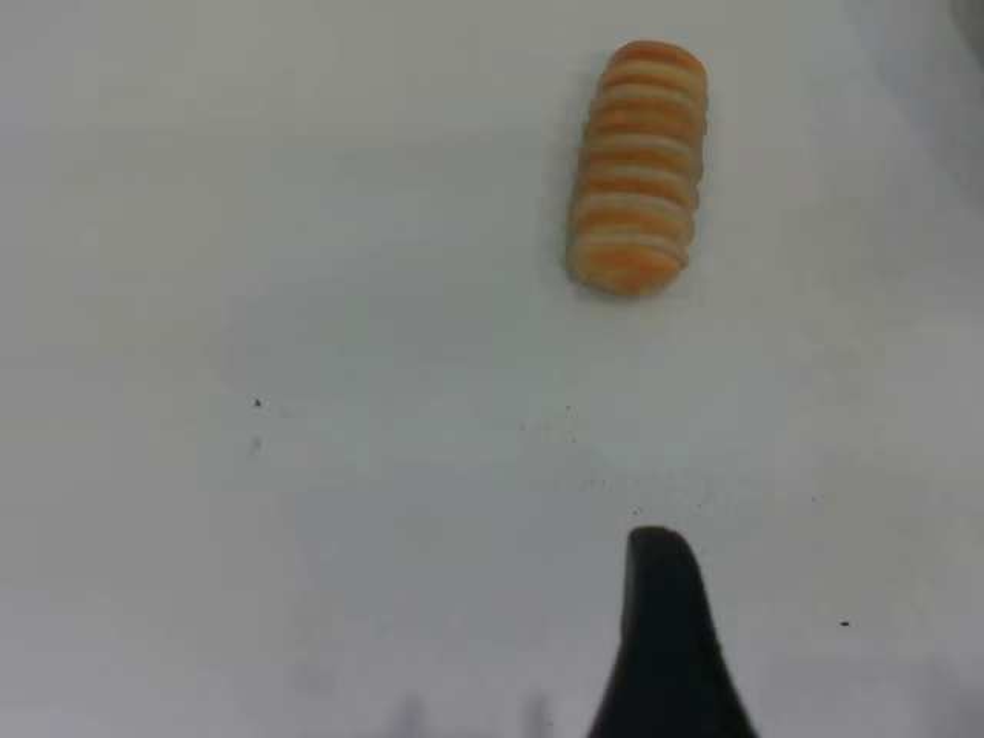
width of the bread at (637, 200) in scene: 6 centimetres
